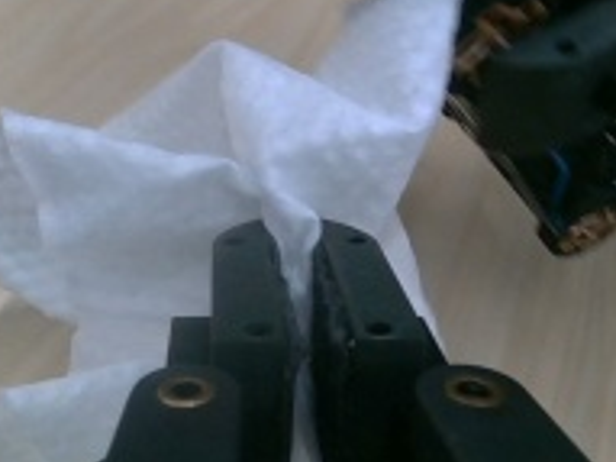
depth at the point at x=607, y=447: 24.2 cm
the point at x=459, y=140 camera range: 30.7 cm
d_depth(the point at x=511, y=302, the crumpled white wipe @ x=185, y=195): 16.5 cm
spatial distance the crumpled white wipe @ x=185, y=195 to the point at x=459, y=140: 22.6 cm
